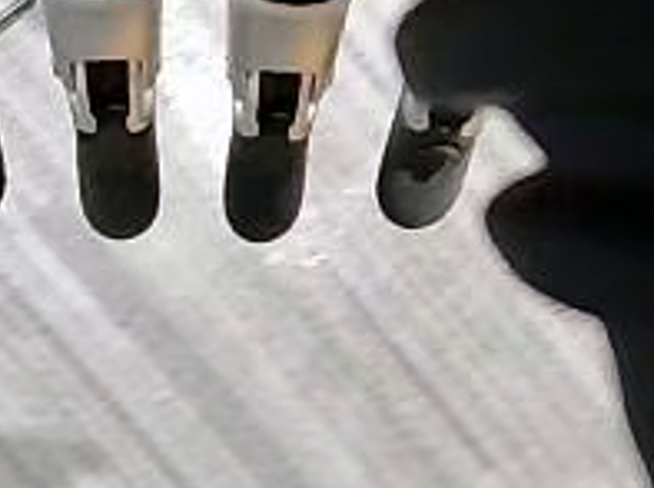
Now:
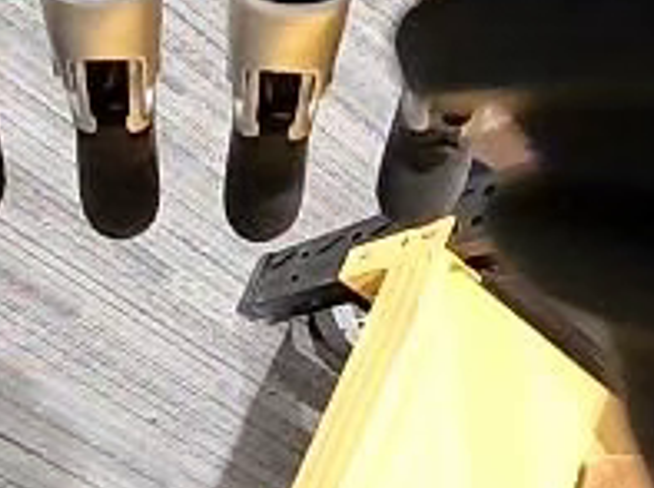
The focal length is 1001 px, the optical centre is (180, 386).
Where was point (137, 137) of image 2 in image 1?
on the gripper
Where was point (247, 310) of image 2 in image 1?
out of view
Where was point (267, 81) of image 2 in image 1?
on the gripper
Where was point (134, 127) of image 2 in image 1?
on the gripper
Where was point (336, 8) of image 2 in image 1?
on the gripper
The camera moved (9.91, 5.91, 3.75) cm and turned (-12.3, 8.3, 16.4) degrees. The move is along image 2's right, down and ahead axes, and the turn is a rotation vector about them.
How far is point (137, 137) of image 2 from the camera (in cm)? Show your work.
In image 1: it moves with the camera, so can't triangulate
Depth ≈ 16.9 cm
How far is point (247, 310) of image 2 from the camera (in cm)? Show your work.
In image 1: out of view, so can't triangulate
Depth ≈ 69.0 cm
